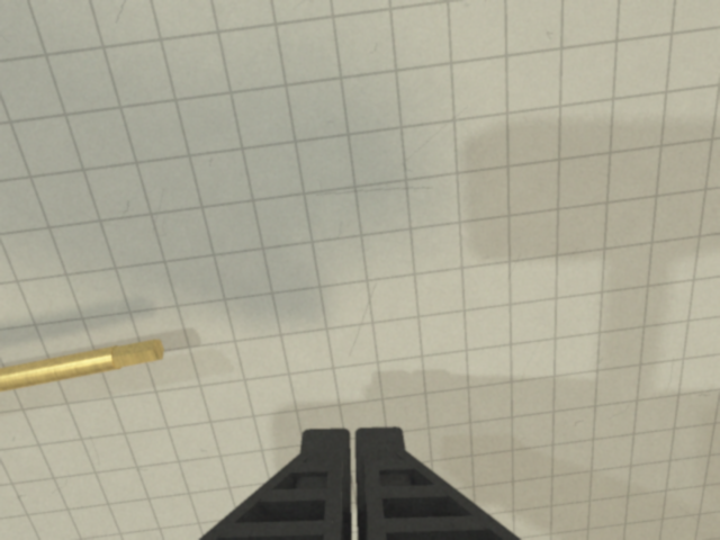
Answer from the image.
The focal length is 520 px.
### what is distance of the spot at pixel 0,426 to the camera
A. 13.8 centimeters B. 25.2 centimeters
A

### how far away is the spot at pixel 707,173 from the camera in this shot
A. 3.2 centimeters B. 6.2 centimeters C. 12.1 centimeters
C

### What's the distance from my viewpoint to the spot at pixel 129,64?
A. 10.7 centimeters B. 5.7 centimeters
A

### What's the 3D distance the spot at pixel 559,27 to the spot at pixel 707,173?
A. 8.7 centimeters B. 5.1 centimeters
B

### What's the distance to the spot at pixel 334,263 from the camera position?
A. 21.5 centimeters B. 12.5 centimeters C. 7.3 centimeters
B

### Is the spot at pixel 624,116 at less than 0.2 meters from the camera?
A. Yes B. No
A

